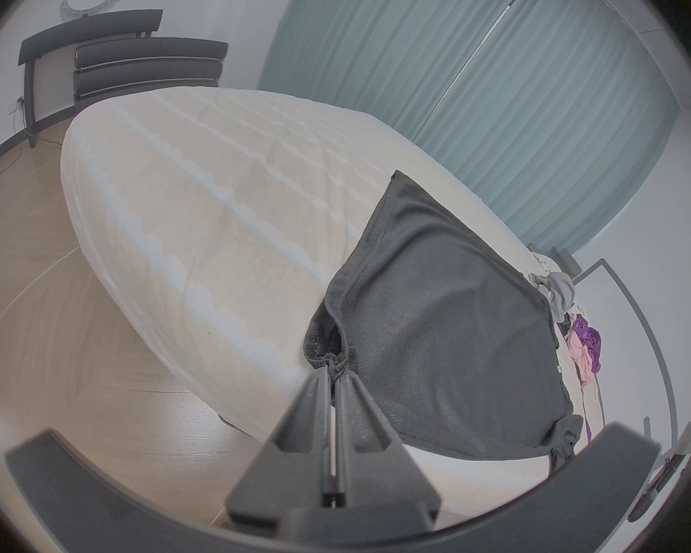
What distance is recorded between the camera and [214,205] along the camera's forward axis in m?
0.14

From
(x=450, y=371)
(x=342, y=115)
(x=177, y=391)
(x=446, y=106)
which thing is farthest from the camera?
(x=446, y=106)

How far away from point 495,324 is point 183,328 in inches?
13.19

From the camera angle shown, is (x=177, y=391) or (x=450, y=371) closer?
(x=450, y=371)

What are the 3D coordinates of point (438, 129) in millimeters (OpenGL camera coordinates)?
(706, 1076, -1220)

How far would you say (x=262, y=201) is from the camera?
17.2cm

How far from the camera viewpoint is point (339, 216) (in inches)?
8.42

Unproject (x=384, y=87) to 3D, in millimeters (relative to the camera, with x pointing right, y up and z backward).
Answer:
(317, 1425, -1174)

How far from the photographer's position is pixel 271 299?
0.426ft

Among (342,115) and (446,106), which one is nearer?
(342,115)

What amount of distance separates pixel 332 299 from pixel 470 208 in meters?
0.75

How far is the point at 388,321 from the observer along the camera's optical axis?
153 mm

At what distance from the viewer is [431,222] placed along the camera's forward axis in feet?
1.03

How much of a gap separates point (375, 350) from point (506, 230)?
1252mm

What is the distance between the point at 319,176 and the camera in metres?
0.24

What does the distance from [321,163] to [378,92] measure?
1589 mm

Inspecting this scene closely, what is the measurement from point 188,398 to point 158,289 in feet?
1.36

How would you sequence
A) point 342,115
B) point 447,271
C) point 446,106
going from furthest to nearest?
1. point 446,106
2. point 342,115
3. point 447,271

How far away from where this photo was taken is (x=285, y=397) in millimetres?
107

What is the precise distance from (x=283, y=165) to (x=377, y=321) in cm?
20.9

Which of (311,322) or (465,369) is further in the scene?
(465,369)

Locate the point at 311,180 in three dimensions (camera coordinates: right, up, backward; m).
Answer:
(-0.041, 0.118, -0.232)

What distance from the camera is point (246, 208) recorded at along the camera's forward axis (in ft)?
0.52
